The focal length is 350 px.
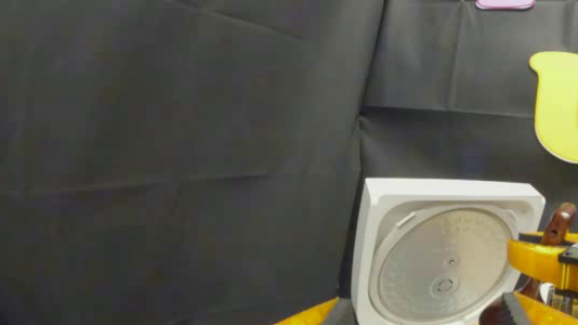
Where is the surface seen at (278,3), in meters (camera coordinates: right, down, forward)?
(-0.059, -0.457, 0.826)

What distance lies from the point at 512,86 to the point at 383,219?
72.5 centimetres

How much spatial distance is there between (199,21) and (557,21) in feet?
3.140

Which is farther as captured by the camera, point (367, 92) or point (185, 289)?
point (367, 92)

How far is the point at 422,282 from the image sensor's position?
1.309ft

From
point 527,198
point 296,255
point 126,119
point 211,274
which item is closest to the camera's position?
point 527,198

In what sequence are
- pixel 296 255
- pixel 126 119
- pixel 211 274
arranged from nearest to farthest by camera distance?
pixel 126 119 → pixel 211 274 → pixel 296 255

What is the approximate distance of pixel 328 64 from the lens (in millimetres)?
956

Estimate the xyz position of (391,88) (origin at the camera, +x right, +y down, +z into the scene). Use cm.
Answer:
(30.7, -26.2, 101.1)

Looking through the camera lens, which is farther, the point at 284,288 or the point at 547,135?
the point at 284,288

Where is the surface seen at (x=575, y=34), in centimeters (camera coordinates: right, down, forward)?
(75.0, -42.0, 64.6)

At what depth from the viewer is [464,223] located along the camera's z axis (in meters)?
0.366

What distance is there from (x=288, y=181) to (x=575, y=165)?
75.9 centimetres

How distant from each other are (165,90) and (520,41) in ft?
3.066

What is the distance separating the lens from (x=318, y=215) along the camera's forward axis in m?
0.989

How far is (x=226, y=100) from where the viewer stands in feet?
2.610

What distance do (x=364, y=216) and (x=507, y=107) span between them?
27.49 inches

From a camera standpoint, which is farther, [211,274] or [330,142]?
[330,142]

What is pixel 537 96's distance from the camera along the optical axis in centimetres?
71.8

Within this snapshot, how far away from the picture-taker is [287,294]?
0.934 meters

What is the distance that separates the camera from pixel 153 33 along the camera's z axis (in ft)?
2.179

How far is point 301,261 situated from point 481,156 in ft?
1.993

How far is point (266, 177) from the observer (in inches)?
34.72
